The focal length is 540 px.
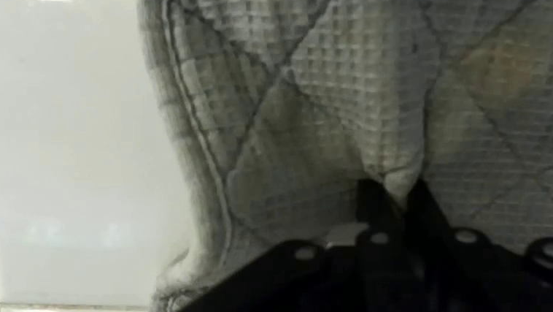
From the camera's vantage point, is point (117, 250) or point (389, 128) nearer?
point (389, 128)

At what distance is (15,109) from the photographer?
167 millimetres

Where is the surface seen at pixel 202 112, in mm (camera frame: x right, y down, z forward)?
(-22, -13, 159)

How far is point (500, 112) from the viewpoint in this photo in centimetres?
16.4

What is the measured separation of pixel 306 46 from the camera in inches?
6.00

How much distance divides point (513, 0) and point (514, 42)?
0.040 feet

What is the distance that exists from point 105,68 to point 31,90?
23mm

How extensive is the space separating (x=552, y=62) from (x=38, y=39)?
0.496ft

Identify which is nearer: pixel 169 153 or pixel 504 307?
pixel 504 307

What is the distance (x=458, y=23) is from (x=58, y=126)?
4.89 inches

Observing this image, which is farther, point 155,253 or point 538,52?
point 155,253

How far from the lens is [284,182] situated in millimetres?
172

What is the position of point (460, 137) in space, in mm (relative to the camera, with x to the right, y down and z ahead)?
(58, -6, 167)

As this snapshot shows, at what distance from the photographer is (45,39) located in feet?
0.52

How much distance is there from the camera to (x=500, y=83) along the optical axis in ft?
0.53

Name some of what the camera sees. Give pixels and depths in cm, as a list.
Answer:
- white tiled counter (55, 148): 17.1 cm
- grey quilted fabric cloth (522, 119): 16.4 cm

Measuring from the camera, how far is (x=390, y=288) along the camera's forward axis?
100mm

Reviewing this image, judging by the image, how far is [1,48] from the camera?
160 mm
